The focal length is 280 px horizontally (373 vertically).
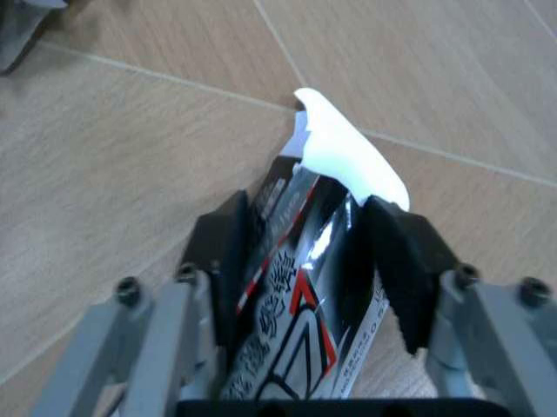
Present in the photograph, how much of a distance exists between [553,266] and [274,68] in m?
0.163

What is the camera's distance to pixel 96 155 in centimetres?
13.8

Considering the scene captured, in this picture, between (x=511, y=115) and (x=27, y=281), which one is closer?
(x=27, y=281)

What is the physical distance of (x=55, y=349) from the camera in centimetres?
12.4

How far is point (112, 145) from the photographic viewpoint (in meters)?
0.139

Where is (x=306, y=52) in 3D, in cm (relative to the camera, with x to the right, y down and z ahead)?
(1.7, -6.4, 15.2)

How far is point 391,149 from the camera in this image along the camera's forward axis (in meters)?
0.146

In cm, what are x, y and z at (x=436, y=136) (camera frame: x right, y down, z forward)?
(8.6, -2.9, 14.9)

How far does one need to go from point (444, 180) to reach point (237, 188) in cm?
10.7

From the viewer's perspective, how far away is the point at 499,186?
146 mm

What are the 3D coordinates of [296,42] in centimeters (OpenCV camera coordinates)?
(1.1, -6.9, 15.3)

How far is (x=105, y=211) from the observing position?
13.5cm

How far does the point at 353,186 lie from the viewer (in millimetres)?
131

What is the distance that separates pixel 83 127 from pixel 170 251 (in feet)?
0.216

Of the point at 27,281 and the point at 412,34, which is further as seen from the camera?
the point at 412,34

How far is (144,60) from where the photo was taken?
5.78 inches

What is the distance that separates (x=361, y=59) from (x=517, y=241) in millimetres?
108

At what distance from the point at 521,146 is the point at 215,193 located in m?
0.165

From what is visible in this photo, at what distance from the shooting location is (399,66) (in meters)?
0.154

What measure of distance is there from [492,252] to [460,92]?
67mm
